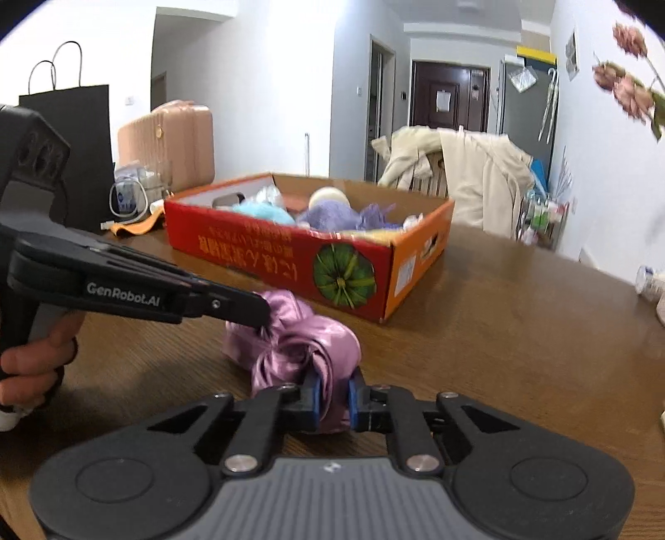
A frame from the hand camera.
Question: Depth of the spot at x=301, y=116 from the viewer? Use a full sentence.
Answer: The distance between the lens and the spot at x=301, y=116 is 258.6 centimeters.

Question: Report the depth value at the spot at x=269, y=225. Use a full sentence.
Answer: The spot at x=269, y=225 appears at a camera distance of 26.4 centimeters.

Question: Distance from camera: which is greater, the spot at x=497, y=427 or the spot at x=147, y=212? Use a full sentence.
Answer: Of the two, the spot at x=497, y=427 and the spot at x=147, y=212, the farther is the spot at x=147, y=212.

